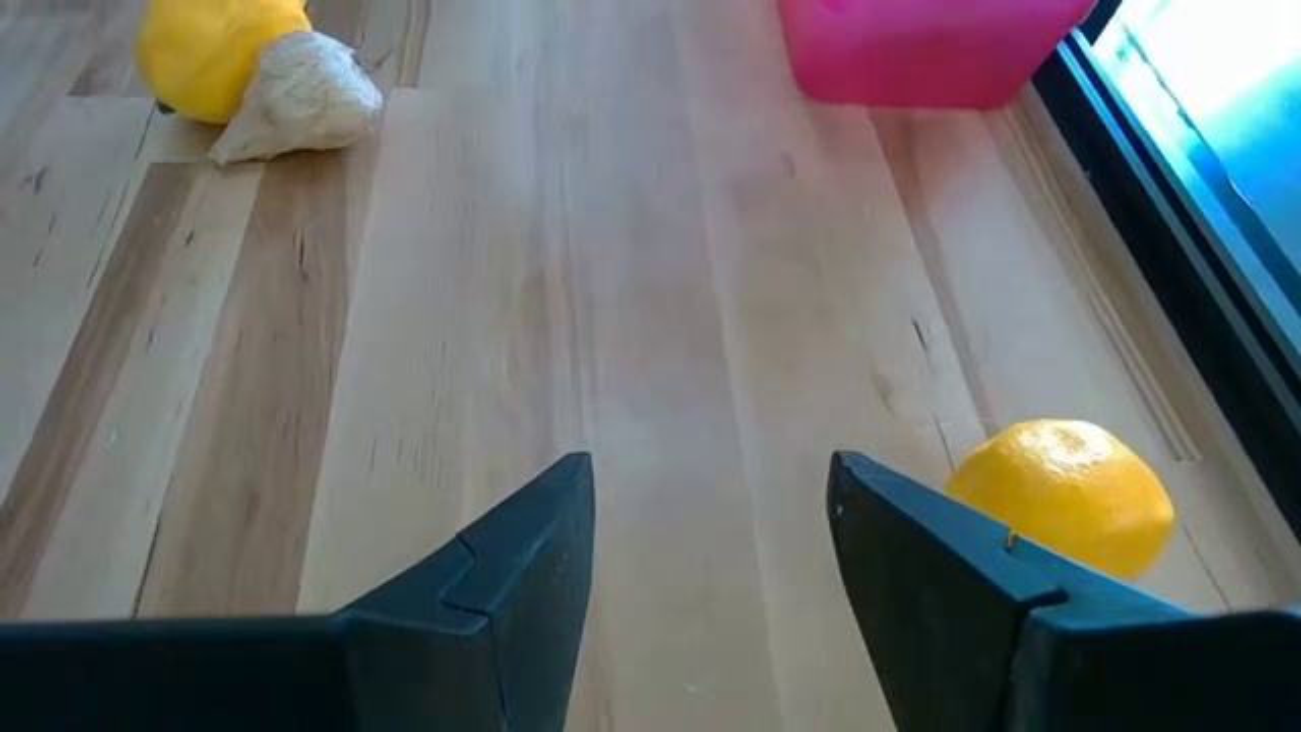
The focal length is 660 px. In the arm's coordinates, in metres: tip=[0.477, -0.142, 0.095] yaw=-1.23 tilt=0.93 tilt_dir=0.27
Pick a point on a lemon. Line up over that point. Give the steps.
Lemon: pixel (1054, 478)
Spot straight below the gripper: (671, 615)
Error right in the image: about 0.097 m
Error up in the image: about 0.026 m
Image right, in the arm's axes = (cos(yaw), sin(yaw)) = (cos(-1.23), sin(-1.23)) = (0.334, -0.942)
Image up, in the arm's axes = (-sin(yaw), cos(yaw)) = (0.942, 0.334)
Move = error right * image right + error up * image up = 0.097 * (0.334, -0.942) + 0.026 * (0.942, 0.334) = (0.057, -0.083) m
Target = tip + move = (0.477, -0.142) + (0.057, -0.083) = (0.534, -0.225) m
Distance to move = sqrt(0.057^2 + (-0.083)^2) = 0.101 m
Lined up before the move (within 0.02 m)? 0.101 >= 0.02, so no
